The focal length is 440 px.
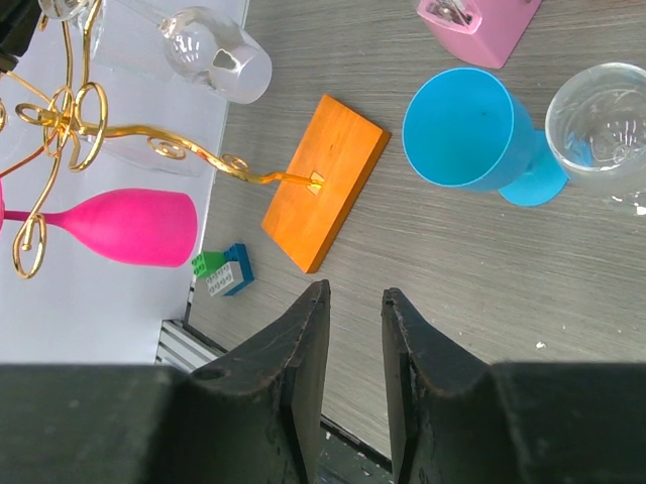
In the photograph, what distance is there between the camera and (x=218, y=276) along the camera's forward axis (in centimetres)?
68.9

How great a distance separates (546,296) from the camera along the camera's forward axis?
39.3cm

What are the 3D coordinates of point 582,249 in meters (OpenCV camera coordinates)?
(0.235, 0.007, 0.374)

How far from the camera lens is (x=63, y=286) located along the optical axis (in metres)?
0.729

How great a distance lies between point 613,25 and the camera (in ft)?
1.205

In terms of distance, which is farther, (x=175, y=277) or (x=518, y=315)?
(x=175, y=277)

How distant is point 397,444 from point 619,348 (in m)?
0.353

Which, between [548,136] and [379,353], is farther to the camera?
[379,353]

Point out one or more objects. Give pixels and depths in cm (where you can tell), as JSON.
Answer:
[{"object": "worktop", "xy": [538, 281], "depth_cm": 39.9}, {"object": "blue cup", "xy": [468, 127], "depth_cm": 35.5}, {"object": "rack", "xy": [326, 182], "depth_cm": 57.0}, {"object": "standing glass", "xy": [619, 127]}]

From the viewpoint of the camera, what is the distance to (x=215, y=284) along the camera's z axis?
69.3cm

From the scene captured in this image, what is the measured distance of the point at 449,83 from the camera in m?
0.308

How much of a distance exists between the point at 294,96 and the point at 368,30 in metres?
0.149

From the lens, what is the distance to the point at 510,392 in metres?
0.033

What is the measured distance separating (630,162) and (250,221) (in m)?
0.565

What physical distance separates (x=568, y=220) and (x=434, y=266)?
14.6 cm

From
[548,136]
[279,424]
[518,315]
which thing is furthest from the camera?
[518,315]

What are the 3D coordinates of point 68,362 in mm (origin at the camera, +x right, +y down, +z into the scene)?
(-421, 201, 760)

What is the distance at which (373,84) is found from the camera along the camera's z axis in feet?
1.811
